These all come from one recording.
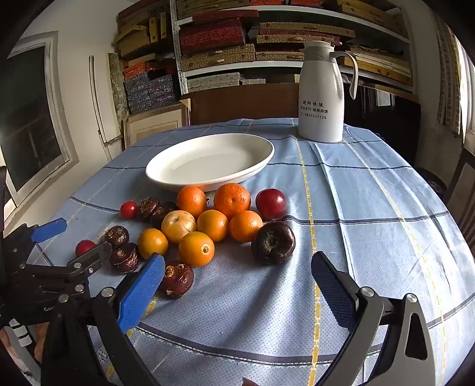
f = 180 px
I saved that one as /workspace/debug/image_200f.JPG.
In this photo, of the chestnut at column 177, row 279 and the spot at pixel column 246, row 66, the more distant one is the spot at pixel column 246, row 66.
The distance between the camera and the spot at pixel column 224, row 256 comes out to 19.2 cm.
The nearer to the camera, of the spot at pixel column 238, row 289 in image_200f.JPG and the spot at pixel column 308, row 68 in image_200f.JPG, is the spot at pixel column 238, row 289 in image_200f.JPG.
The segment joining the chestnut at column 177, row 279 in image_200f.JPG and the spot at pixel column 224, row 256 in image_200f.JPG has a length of 6.0 cm.
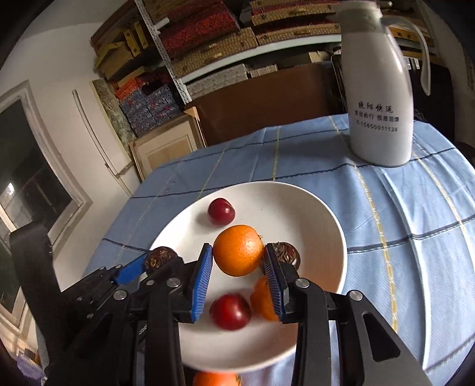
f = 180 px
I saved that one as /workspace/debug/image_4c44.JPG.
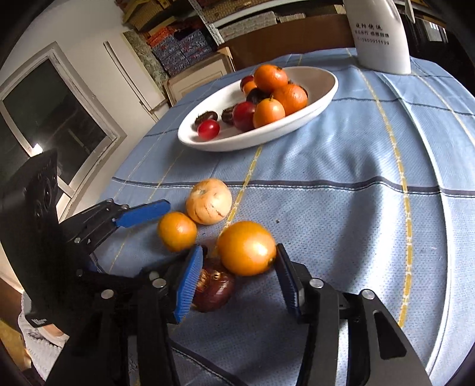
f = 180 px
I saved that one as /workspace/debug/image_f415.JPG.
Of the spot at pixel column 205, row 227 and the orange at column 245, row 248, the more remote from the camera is the spot at pixel column 205, row 227.
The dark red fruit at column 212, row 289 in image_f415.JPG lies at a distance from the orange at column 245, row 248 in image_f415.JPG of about 3.7 cm.
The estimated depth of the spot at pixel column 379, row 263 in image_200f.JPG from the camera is 14.9 cm.
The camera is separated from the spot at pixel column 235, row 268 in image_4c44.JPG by 11.4 cm.
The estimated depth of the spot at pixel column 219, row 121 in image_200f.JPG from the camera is 123.7 cm.
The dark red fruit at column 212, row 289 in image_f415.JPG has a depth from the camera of 11.0 cm.
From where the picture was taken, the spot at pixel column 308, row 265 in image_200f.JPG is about 16.9 cm away.
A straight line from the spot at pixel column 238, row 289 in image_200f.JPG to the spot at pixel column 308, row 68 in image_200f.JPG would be 52.3 cm long.
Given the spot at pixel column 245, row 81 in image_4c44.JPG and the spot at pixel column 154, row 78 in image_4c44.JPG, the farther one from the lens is the spot at pixel column 154, row 78 in image_4c44.JPG.
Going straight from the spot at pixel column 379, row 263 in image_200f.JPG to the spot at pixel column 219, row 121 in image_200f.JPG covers 130.5 cm.
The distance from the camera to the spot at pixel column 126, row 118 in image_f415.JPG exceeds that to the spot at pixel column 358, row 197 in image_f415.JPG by 96.8 cm.
